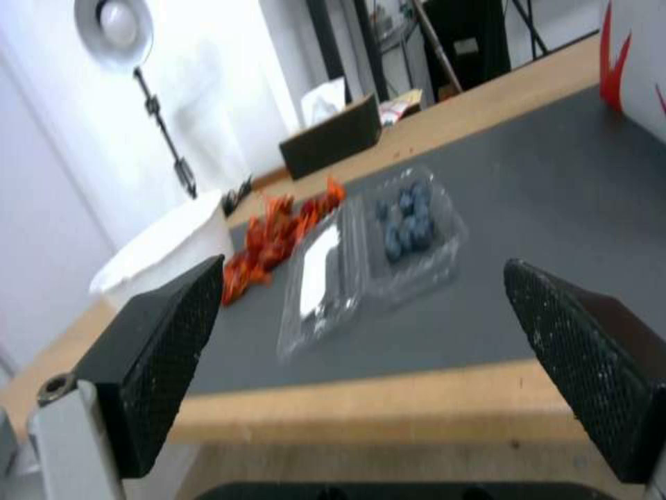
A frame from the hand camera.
From the viewpoint of this shot, is the spot at pixel column 560, row 211 under 0.2 m away?
no
Let me know the depth of the spot at pixel column 52, row 289.
Approximately 1.090 m.
Please estimate how far the spot at pixel column 81, row 98 lies from the spot at pixel column 560, row 211.
It's about 1.283 m.
Which is closer: the spot at pixel column 309, row 160, the spot at pixel column 172, row 130?
The spot at pixel column 309, row 160 is nearer.
How far does the spot at pixel column 82, row 317 lie from the point of view of this shot?
Somewhere near 0.786 m.
Which is the more distant of the spot at pixel column 81, row 98 and the spot at pixel column 365, row 39?
The spot at pixel column 365, row 39 is more distant.
